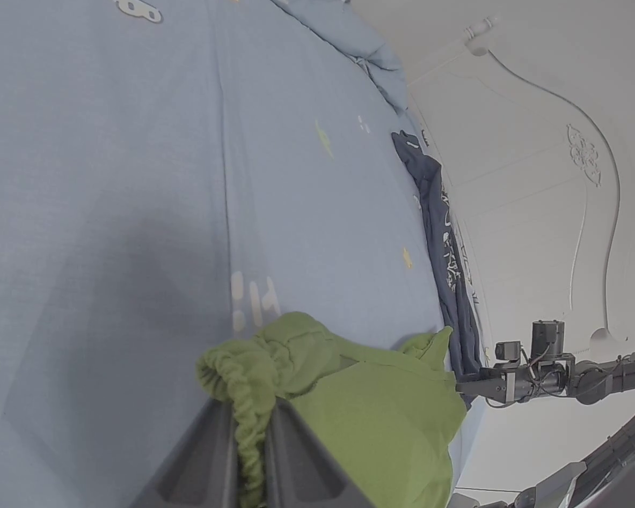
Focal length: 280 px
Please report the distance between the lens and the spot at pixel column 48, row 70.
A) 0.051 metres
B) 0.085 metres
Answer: B
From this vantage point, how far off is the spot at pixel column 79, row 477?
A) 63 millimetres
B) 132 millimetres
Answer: A
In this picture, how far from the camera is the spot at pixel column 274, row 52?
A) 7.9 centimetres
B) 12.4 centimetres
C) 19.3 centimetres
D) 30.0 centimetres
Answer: D
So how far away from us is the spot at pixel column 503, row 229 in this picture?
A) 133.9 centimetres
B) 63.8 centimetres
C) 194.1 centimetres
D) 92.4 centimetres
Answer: D
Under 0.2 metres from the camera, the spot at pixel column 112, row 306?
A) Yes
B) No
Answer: A
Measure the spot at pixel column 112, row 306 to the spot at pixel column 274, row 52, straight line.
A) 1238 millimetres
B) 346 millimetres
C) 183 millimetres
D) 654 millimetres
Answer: B
